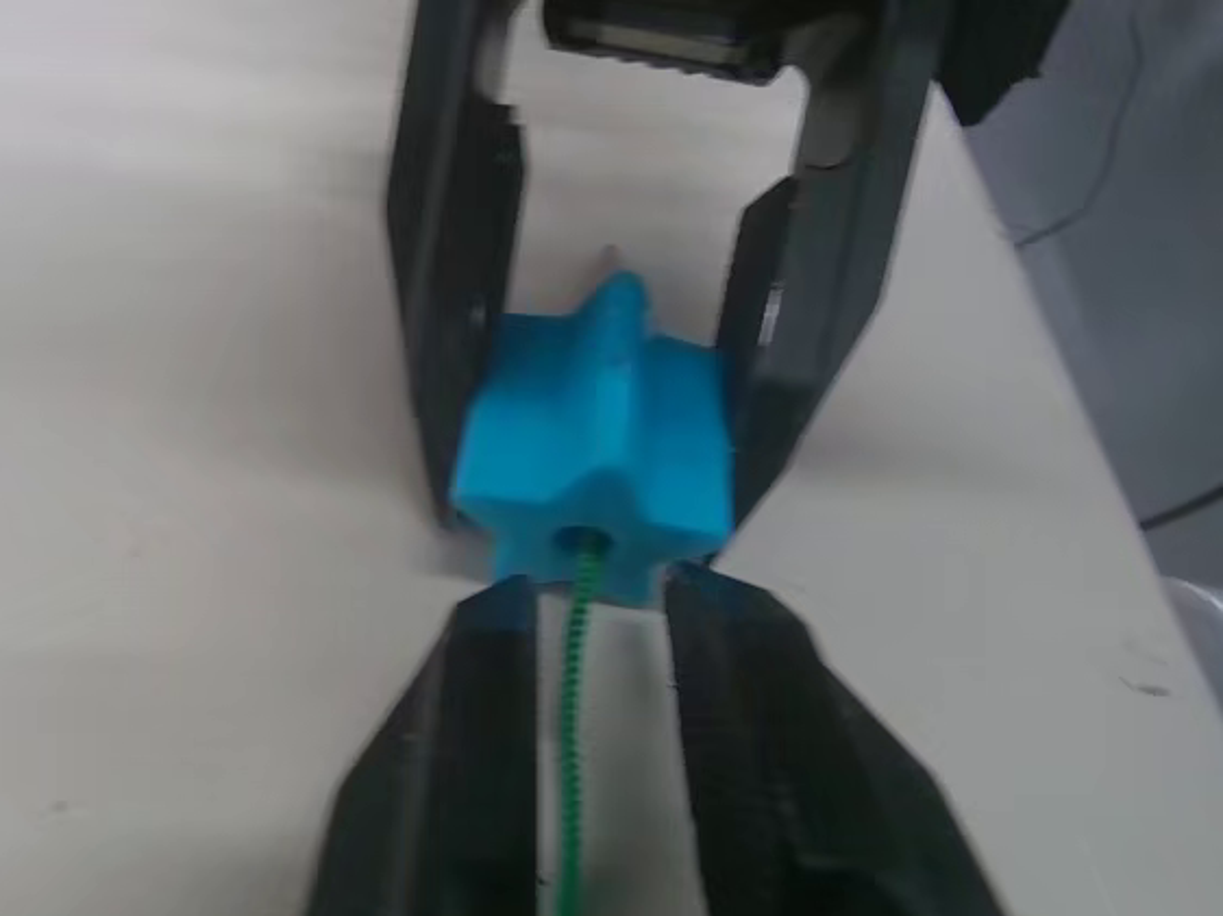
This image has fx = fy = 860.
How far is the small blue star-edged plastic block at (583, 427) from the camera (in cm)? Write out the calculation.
Real span ≈ 3.1 cm
Edges: (474, 403), (729, 460)
Span in the image = sqrt((729 - 474)^2 + (460 - 403)^2) = 261 px
Distance = focal length * real span / span in the image = 860 * 3.1 / 261 = 10.2 cm
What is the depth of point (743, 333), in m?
0.104
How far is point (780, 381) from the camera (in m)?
0.100
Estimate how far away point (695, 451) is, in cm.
10.0
